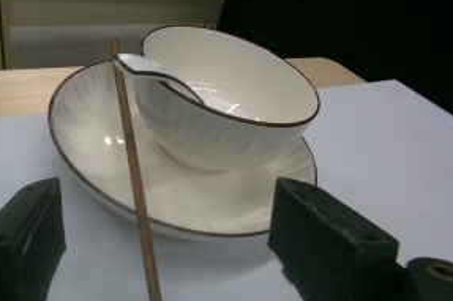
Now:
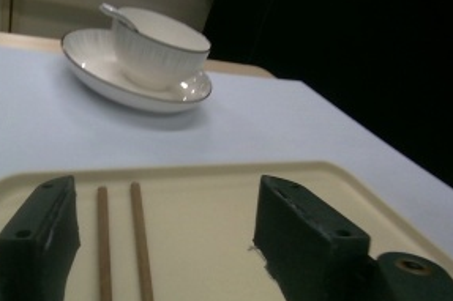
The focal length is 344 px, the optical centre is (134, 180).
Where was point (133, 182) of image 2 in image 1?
out of view
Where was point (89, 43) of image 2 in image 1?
[97, 89]
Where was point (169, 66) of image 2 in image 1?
[250, 152]
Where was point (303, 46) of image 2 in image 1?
[358, 5]
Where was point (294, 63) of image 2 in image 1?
[345, 28]
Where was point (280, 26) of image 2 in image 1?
out of view
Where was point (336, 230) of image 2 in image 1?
on the gripper
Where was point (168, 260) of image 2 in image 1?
out of view
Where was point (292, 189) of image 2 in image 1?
on the gripper
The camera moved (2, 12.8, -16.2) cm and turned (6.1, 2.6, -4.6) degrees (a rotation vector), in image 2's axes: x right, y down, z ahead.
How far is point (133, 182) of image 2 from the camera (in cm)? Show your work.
In image 1: out of view, so can't triangulate
Depth by eye ≈ 27.3 cm
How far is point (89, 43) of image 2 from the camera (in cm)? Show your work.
In image 1: (97, 89)
Lens distortion: small
With the camera's turn undone = (97, 89) rotated by (-6.1, -2.6, 4.6) degrees = (88, 124)
Parallax in y = 124 − 43 = 81 px
Pixels from centre = 124 − 180 = -56 px
Depth = (focal length × move down − pixels from centre × move ahead) ÷ parallax = (344 × 12.8 − (-56) × (-16.2)) ÷ 81 = (4403.2 − 907.2) ÷ 81 = 3496 ÷ 81 = 43.2 cm
